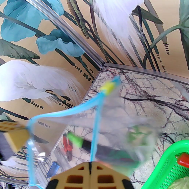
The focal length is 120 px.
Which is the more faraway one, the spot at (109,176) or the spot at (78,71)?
spot at (78,71)
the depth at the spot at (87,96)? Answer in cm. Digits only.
66
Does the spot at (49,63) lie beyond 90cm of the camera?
No.
